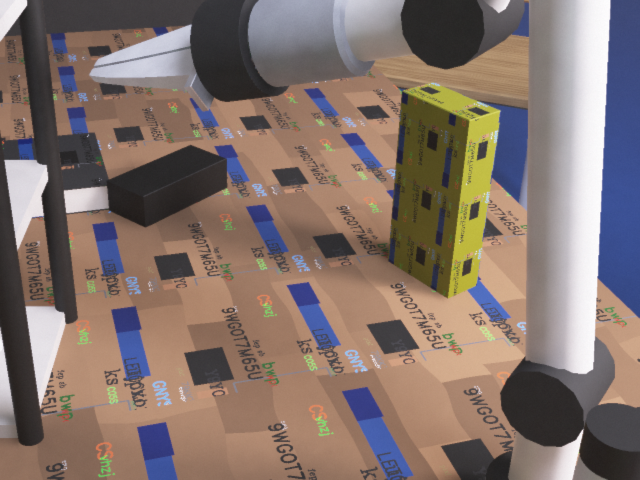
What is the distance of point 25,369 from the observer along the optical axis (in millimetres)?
668

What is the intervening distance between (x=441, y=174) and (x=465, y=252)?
80 mm

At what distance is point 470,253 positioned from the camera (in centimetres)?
88.4

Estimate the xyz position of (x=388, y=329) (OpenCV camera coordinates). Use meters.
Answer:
(0.061, 0.080, 0.846)

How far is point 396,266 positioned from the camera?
0.939 meters

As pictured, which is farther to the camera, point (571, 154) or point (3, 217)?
point (3, 217)

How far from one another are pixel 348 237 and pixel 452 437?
31.3cm

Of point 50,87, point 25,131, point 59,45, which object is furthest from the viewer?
point 59,45

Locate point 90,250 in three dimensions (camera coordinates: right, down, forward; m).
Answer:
(-0.229, 0.010, 0.946)

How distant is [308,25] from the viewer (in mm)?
588

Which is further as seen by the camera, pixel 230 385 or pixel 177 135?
pixel 177 135

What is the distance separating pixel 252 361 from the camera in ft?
2.619

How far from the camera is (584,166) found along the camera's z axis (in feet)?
1.687

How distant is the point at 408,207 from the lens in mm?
898

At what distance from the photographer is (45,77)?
725 mm

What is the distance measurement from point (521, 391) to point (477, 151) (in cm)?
30.0

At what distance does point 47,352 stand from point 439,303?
35.3 cm
